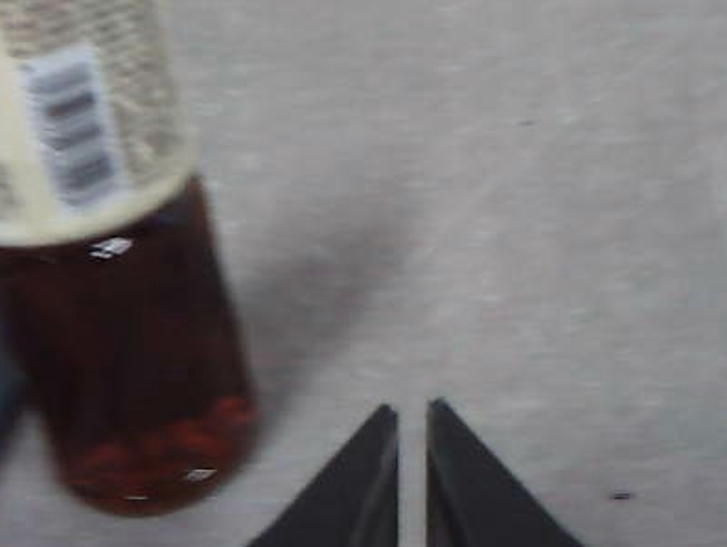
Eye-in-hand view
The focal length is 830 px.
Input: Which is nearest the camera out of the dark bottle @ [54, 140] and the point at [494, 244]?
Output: the dark bottle @ [54, 140]
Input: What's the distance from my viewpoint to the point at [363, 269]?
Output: 13.7 inches
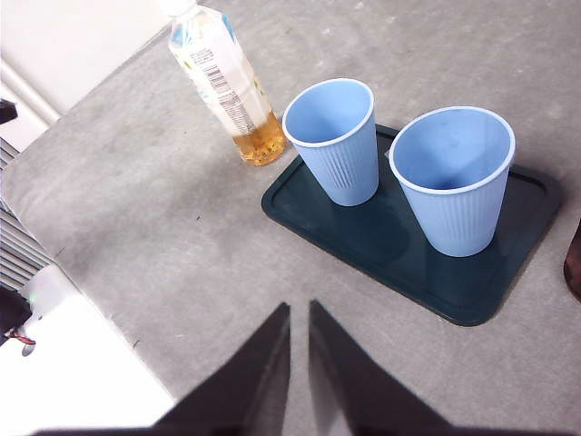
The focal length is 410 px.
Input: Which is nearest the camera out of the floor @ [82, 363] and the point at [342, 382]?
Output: the point at [342, 382]
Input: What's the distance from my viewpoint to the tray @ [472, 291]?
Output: 13.2 inches
